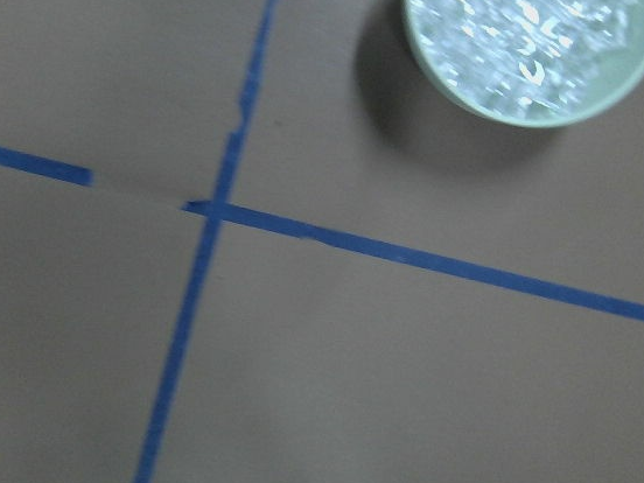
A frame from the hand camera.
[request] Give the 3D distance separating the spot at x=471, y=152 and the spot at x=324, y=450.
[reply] Roughly 0.20 m
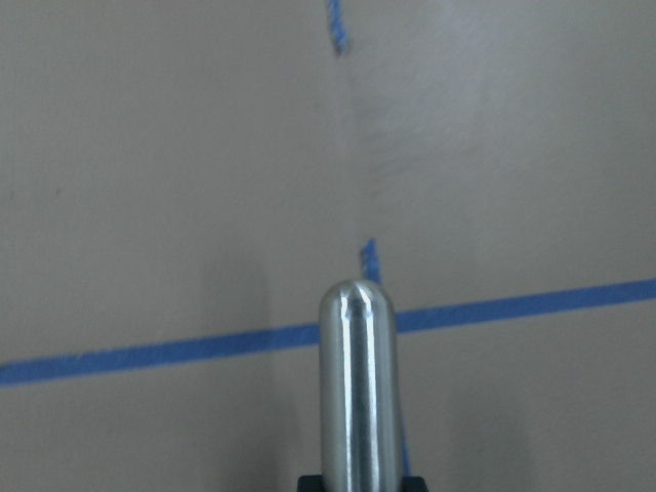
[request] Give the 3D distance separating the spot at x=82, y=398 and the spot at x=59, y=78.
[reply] Roughly 0.16 m
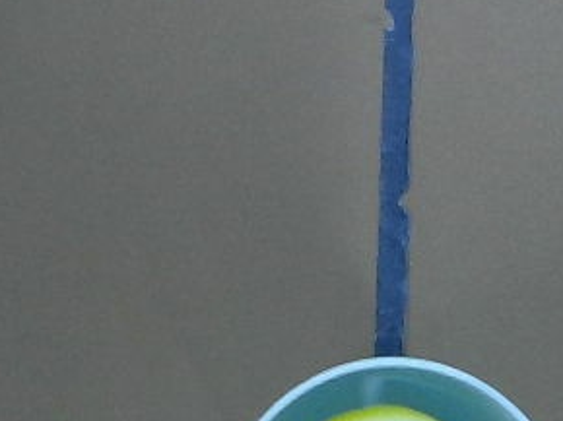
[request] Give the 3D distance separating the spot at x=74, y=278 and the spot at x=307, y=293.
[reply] Roughly 0.07 m
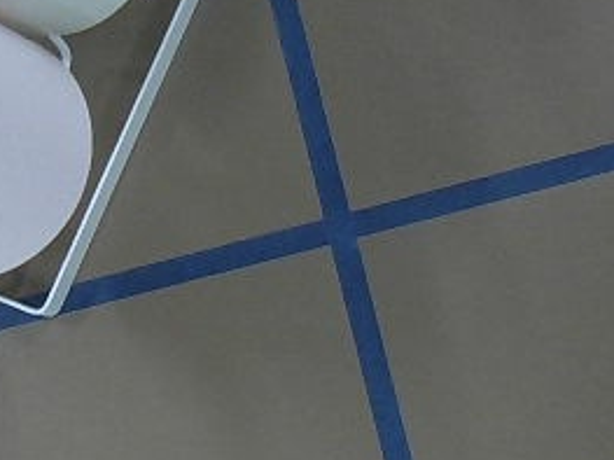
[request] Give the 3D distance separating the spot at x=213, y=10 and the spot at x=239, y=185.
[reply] Roughly 0.07 m
